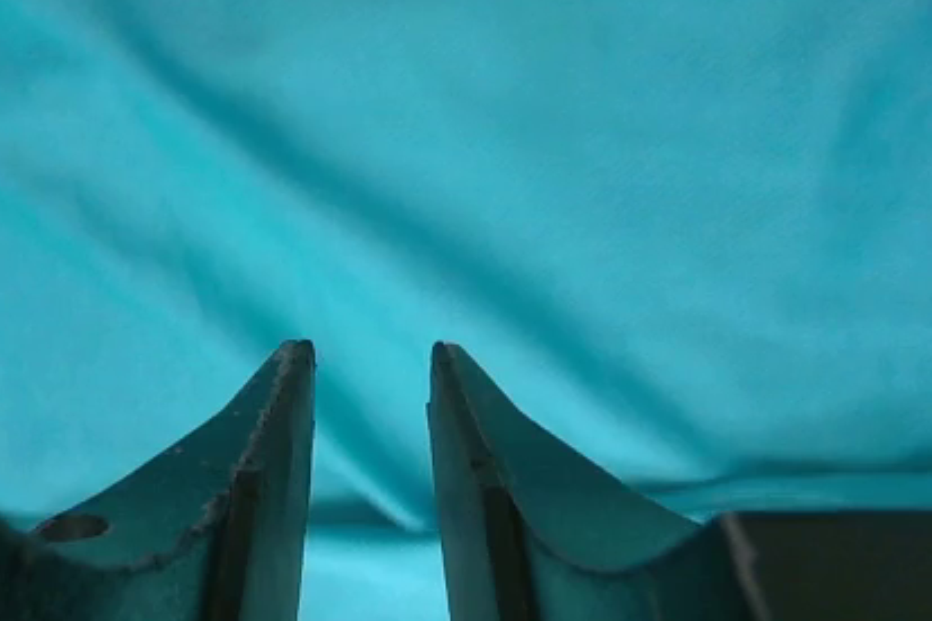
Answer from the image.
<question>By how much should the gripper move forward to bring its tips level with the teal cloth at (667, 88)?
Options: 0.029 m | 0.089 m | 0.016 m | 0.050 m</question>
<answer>0.089 m</answer>
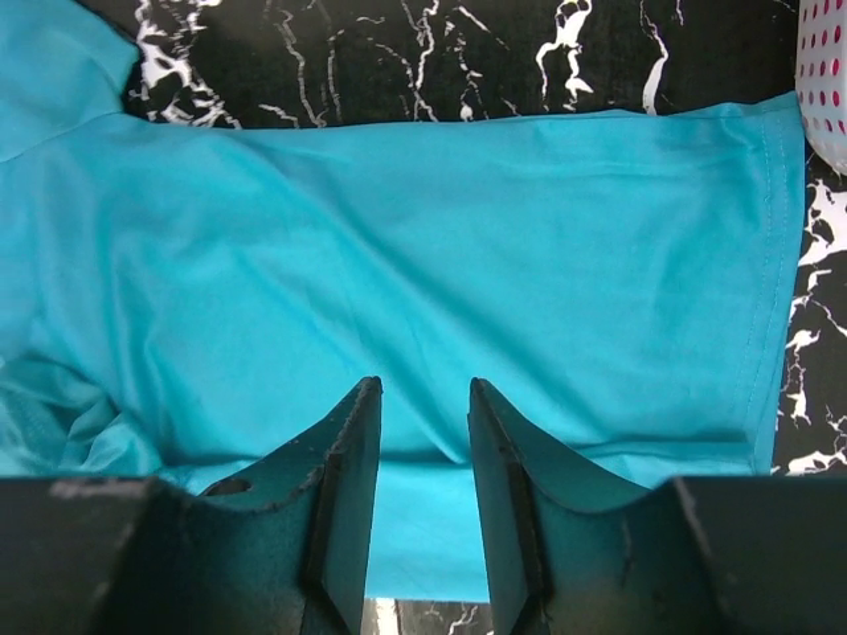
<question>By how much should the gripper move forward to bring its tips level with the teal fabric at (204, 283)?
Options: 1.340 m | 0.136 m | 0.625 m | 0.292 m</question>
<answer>0.136 m</answer>
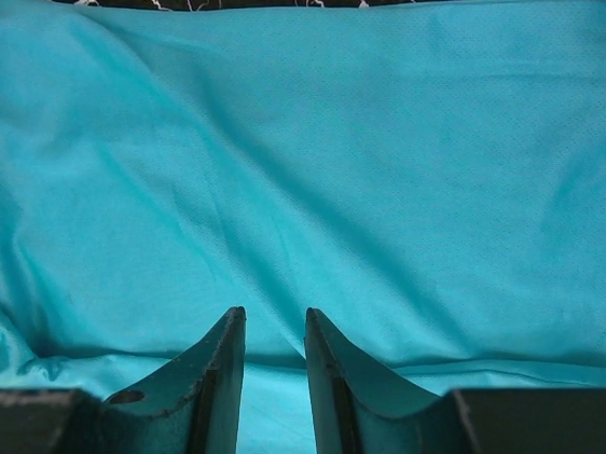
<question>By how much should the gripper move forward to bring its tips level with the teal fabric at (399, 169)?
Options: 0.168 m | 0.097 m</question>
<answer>0.097 m</answer>
